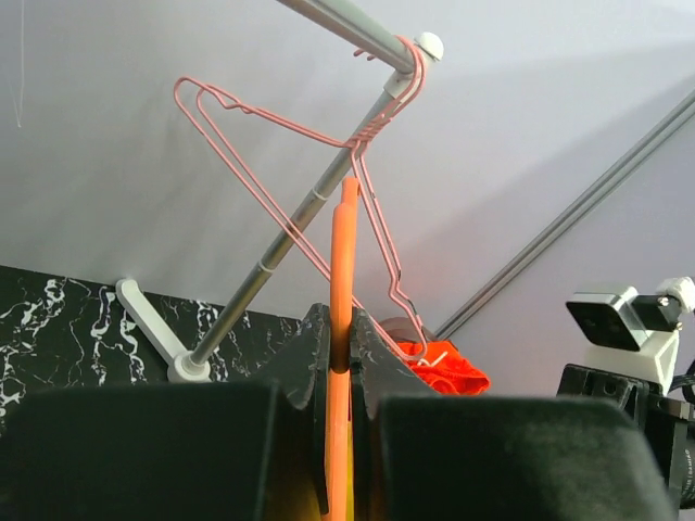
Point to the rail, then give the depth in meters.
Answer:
[350,28], 0.272 meters

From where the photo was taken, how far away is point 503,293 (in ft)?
3.446

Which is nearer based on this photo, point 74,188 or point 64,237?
point 74,188

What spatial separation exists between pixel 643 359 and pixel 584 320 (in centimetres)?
4.2

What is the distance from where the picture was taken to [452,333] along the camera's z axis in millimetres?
1133

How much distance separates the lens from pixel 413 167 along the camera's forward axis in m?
0.723

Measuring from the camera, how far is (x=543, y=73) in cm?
66.8

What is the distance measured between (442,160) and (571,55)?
0.252m

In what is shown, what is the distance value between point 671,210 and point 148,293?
0.994m

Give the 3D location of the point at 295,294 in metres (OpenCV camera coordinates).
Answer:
(-0.108, 0.061, 0.861)

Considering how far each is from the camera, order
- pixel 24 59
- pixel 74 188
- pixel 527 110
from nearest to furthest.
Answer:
pixel 24 59 → pixel 74 188 → pixel 527 110

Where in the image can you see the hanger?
(345, 250)

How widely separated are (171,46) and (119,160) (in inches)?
6.57

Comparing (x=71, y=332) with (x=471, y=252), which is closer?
(x=71, y=332)

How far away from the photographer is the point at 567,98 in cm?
72.1

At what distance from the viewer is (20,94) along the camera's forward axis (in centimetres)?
46.5

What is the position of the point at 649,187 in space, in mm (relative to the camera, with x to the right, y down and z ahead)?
(615, -158, 856)

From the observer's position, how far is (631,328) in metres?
0.268

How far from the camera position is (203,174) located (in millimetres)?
605
